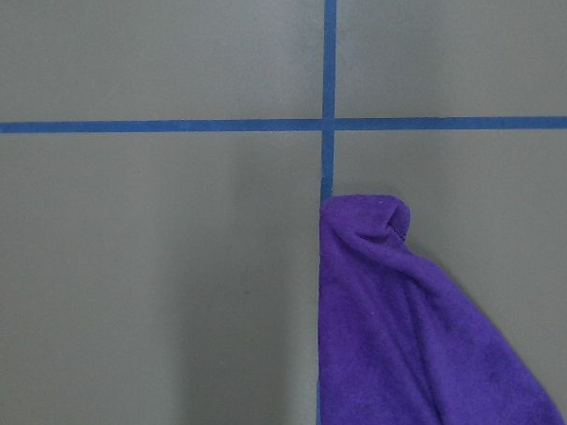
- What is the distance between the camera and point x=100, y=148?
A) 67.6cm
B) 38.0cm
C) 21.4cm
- B
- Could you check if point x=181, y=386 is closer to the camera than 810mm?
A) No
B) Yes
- B
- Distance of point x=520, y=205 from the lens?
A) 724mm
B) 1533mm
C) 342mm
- C
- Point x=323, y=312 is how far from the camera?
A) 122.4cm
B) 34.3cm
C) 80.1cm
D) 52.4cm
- B
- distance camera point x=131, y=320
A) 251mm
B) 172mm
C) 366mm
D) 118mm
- C
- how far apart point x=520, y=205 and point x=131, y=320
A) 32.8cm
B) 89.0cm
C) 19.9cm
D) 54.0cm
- A
